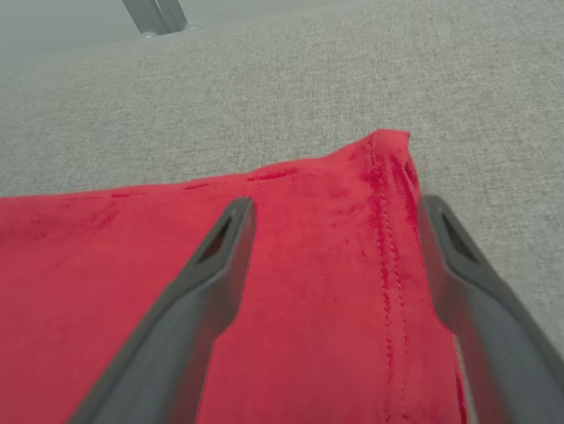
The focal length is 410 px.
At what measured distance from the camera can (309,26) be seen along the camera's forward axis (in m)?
0.248

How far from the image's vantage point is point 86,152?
8.05 inches

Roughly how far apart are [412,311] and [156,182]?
117 millimetres

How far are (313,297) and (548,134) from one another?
0.113 metres

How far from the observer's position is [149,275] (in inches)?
5.83

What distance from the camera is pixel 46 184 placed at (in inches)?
7.66

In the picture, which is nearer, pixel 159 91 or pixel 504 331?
pixel 504 331

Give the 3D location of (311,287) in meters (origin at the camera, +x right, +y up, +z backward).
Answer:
(0.010, -0.024, -0.131)

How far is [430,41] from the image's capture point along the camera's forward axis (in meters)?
0.206

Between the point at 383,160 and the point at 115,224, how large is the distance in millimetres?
106

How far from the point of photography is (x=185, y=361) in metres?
0.071

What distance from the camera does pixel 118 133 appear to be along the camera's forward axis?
8.24 inches

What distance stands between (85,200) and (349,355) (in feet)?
0.405

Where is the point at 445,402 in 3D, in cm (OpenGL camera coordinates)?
(4.1, -4.8, -10.3)

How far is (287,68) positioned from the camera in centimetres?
21.7

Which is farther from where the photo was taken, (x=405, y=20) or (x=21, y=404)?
(x=405, y=20)

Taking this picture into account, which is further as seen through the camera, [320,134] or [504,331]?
[320,134]
